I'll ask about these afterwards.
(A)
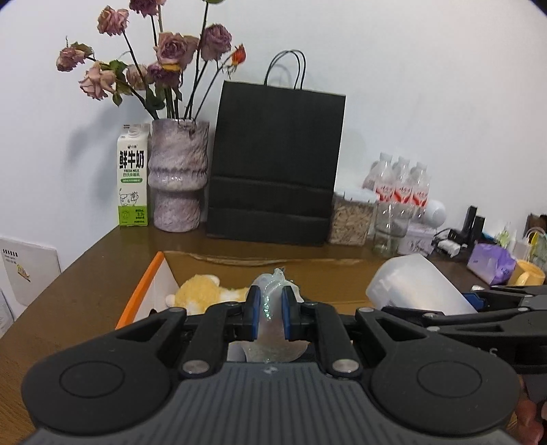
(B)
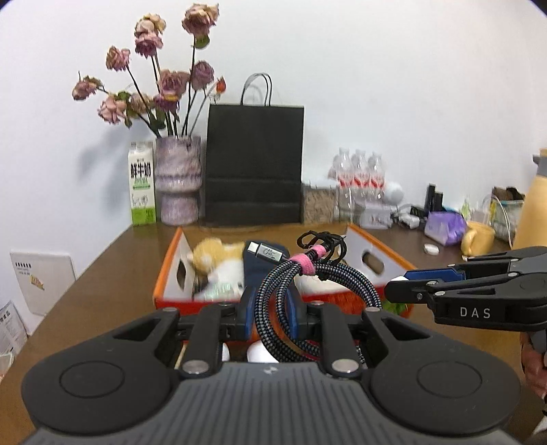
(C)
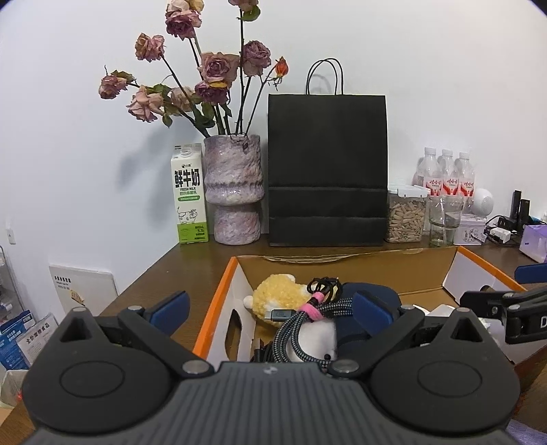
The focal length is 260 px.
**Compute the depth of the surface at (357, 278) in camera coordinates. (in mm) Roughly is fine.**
323 millimeters.

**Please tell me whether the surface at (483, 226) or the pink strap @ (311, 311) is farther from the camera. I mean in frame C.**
The surface at (483, 226).

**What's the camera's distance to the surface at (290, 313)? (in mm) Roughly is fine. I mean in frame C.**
228 millimeters.

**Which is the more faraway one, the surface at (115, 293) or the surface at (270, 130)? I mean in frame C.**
The surface at (115, 293).

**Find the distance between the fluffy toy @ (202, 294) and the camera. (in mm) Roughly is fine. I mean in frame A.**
251 millimeters.

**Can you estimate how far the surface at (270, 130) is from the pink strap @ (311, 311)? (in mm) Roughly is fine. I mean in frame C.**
404 millimeters.

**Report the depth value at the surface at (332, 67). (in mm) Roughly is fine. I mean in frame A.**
528 millimeters.

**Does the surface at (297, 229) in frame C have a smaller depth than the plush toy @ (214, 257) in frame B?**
No.

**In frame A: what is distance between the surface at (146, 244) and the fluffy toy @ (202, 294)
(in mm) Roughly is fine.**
278 millimeters.

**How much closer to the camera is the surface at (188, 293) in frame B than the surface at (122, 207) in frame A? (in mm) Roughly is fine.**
174 millimeters.

